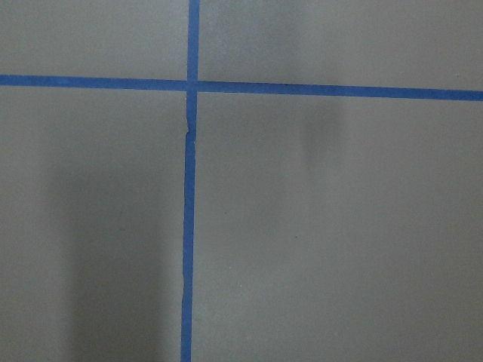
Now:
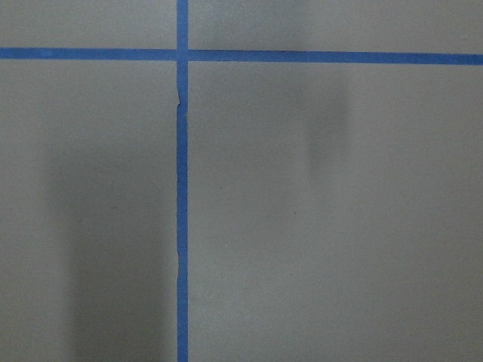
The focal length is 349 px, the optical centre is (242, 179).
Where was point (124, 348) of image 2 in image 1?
out of view
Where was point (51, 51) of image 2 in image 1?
[67, 80]
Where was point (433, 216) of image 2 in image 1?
[426, 240]
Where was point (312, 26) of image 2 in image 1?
[314, 61]
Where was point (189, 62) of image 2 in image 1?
[199, 93]
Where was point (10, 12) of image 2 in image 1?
[28, 42]
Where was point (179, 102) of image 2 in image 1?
[188, 129]
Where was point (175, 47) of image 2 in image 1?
[185, 79]
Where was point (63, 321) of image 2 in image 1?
[69, 340]
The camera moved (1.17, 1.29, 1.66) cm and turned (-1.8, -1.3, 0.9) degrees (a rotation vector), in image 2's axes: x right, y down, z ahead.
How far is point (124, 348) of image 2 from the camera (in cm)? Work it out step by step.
Match in image 1: out of view, so can't triangulate
Depth by eye: about 32.8 cm
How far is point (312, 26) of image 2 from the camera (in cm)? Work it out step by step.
Match in image 1: (314, 61)
Lens distortion: small
With the camera's turn undone = (314, 61) rotated by (1.8, 1.3, -0.9) degrees = (321, 47)
Parallax in y = 47 - 26 = 21 px
Pixels from centre = 47 - 179 = -132 px
Depth = (focal length * move down - pixels from centre * move ahead) / parallax = (349 * 1.29 - (-132) * 1.66) / 21 = (450.21 - (-219.12)) / 21 = 669.33 / 21 = 31.9 cm
